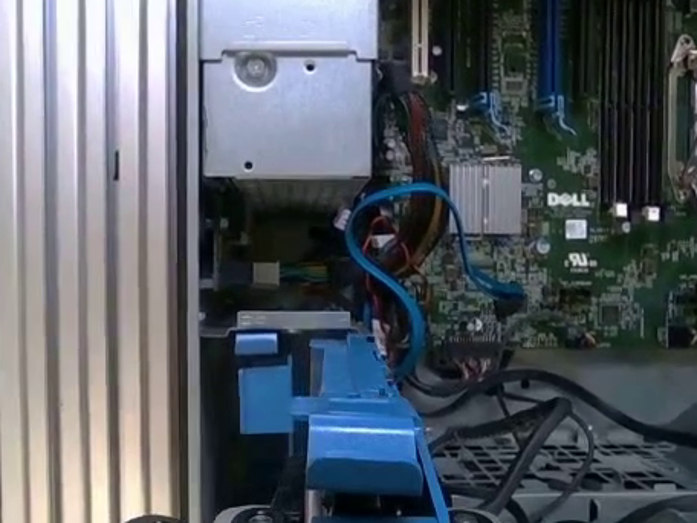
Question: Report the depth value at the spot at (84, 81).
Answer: 37.2 cm.

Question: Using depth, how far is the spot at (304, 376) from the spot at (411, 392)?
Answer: 14.8 cm.

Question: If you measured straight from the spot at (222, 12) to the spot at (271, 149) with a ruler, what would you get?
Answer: 5.2 cm.

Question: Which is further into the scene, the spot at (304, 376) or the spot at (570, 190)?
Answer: The spot at (570, 190).

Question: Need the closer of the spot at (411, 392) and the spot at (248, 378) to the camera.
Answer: The spot at (248, 378).

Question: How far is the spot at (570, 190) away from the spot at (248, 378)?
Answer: 25.0 cm.

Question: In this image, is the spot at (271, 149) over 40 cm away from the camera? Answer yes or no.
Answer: No.

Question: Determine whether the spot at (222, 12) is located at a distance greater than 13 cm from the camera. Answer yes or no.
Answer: Yes.

